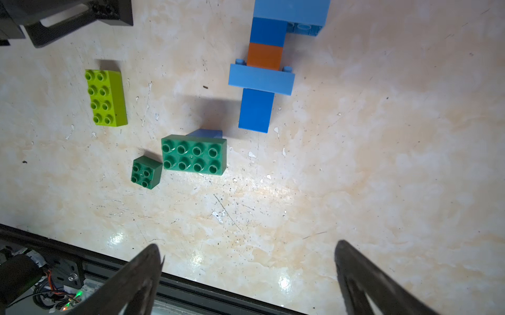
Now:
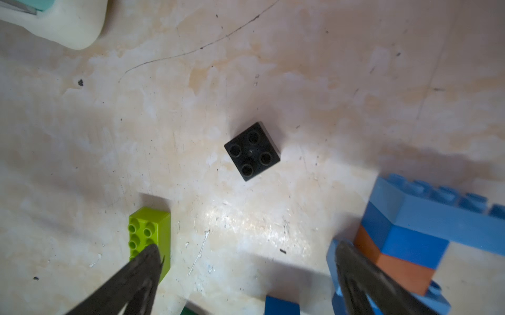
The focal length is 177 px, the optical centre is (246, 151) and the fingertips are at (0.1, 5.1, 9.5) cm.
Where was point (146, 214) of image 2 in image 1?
[100, 69]
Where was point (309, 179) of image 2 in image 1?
[215, 19]
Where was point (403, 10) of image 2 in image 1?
out of view
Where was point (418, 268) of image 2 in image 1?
[273, 48]
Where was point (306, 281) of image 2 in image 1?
[224, 109]
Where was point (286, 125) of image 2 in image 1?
out of view
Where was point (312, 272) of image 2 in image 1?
[227, 100]
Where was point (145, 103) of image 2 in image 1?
out of view
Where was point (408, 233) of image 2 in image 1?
[263, 22]
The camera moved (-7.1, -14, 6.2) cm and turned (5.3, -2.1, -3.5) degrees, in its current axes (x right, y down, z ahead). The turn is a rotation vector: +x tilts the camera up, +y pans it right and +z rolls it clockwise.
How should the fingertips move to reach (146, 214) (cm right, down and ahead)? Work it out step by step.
Match in image 1: (100, 69)
Lens distortion: small, but non-square pixels can throw off triangulation
Depth by eye ≈ 17.2 cm
Right of the camera ≈ -9.7 cm
Down from the camera ≈ 5.8 cm
Offset = (right, down, depth) − fingertips = (-9.7, 5.8, 17.2) − (0.1, 5.1, 9.5) = (-9.8, 0.7, 7.7) cm
Between the fingers? no
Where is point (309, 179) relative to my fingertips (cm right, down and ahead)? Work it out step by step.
Match in image 1: (215, 19)
Lens distortion: small, but non-square pixels can throw off triangulation
Depth by eye ≈ 14.6 cm
Right of the camera ≈ 5.2 cm
Down from the camera ≈ 2.1 cm
Offset = (right, down, depth) − fingertips = (5.2, 2.1, 14.6) − (0.1, 5.1, 9.5) = (5.1, -3.0, 5.1) cm
Between the fingers? no
